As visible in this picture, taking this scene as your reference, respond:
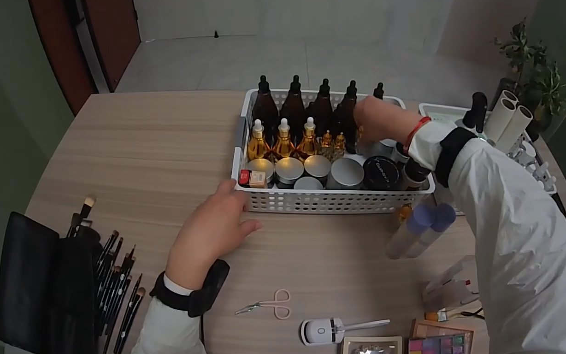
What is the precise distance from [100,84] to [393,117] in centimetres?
213.7

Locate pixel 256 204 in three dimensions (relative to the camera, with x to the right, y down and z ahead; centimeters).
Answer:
(-4.3, 4.6, 46.8)

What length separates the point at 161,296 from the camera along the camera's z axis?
0.268 metres

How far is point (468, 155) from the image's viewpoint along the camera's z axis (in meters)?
0.251

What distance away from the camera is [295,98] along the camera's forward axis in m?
0.538

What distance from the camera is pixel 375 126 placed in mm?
367

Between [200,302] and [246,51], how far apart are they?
2.311 meters

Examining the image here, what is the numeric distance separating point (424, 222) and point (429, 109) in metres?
0.319

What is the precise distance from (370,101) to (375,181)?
5.11 inches

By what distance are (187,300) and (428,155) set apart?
12.19 inches

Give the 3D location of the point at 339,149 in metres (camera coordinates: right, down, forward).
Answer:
(0.104, -0.051, 0.518)

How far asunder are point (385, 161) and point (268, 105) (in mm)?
247

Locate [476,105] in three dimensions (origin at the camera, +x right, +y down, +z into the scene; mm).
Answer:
(327, -117, 389)

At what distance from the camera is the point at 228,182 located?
1.253ft

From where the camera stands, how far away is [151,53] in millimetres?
2099

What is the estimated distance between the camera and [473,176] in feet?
0.784

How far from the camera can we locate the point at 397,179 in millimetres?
443

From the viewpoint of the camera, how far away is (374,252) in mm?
443
